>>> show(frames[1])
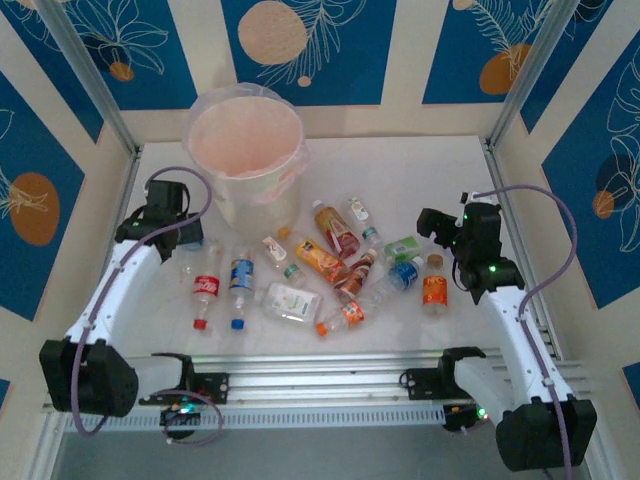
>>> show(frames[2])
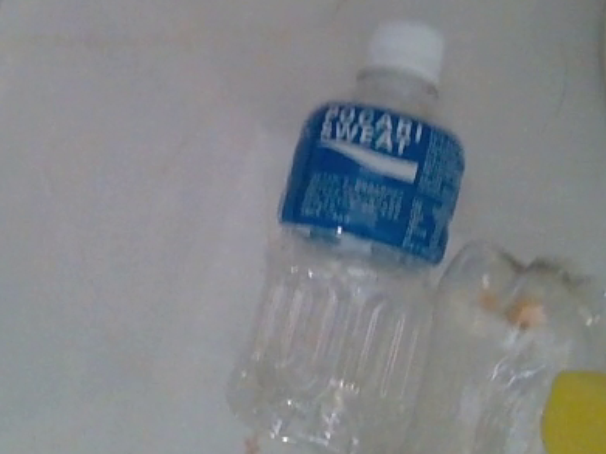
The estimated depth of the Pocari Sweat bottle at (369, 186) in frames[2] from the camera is 210 mm.
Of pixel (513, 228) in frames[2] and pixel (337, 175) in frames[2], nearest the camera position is pixel (337, 175) in frames[2].
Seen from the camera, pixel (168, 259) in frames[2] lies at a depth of 278 mm.
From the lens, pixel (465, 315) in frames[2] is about 262 mm away.
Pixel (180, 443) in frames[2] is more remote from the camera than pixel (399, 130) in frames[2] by 56 mm.
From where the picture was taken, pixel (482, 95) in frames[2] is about 273 mm away.
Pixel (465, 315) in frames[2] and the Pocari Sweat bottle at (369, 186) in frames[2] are 84 mm apart.
